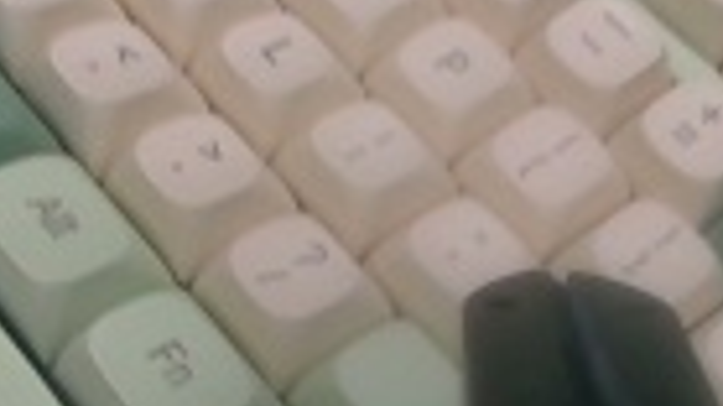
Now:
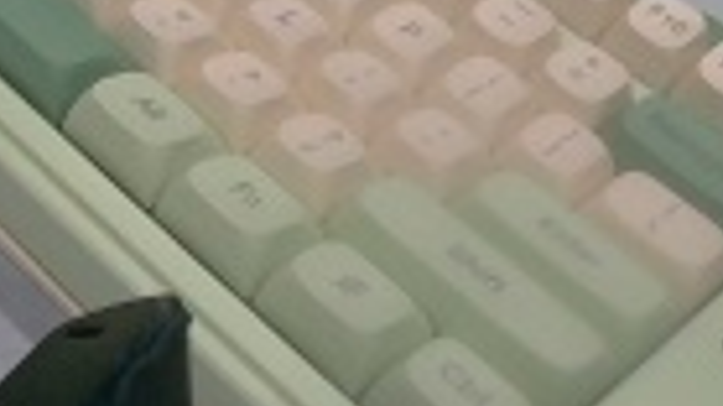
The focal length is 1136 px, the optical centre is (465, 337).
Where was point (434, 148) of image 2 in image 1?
[461, 267]
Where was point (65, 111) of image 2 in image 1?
out of view
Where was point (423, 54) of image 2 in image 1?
[467, 106]
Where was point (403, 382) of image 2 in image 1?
out of view
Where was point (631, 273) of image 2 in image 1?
out of view
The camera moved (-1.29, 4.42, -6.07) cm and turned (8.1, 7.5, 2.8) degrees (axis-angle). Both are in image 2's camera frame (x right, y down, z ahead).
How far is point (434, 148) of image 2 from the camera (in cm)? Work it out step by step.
In image 1: (461, 267)
Lens distortion: small
With the camera's turn undone = (461, 267) rotated by (-8.1, -7.5, -2.8) degrees = (312, 432)
Shift in y = 432 - 148 = 284 px
Pixels from centre = 432 - 337 = 95 px
Depth = (focal length * move down - pixels from centre * move ahead) / shift = (1136 * 4.42 - 95 * (-6.07)) / 284 = (5021.12 - (-576.65)) / 284 = 5597.77 / 284 = 19.7 cm
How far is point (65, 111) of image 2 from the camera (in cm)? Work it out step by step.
In image 1: out of view, so can't triangulate
Depth ~ 18.6 cm
